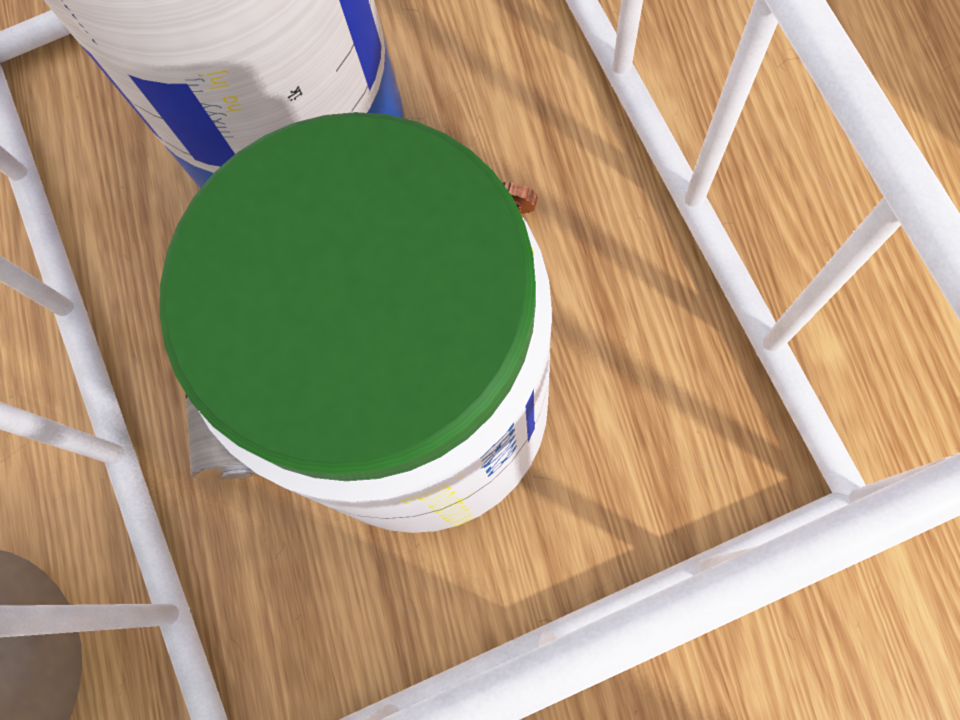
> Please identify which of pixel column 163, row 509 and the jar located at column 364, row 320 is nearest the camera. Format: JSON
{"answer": "jar located at column 364, row 320"}
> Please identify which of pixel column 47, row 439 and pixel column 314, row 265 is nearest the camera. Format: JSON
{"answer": "pixel column 314, row 265"}
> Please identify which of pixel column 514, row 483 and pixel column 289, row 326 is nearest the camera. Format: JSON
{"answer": "pixel column 289, row 326"}
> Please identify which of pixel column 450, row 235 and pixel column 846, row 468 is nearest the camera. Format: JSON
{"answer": "pixel column 450, row 235"}
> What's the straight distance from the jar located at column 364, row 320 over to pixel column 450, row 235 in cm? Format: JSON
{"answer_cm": 2.3}
